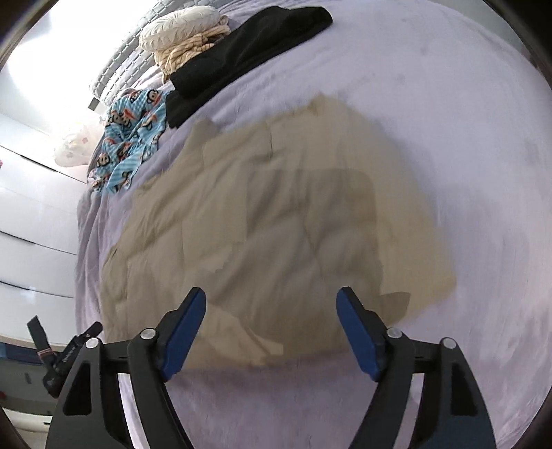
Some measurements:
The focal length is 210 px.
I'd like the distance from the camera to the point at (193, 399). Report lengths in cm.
About 19.5 cm

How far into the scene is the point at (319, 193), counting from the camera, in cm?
About 16.6 cm

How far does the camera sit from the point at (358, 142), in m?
About 0.169 m

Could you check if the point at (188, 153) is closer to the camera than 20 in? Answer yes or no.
Yes

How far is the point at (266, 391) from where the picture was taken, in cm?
About 16.3 cm

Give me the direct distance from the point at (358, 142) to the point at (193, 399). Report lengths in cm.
About 34.3 cm

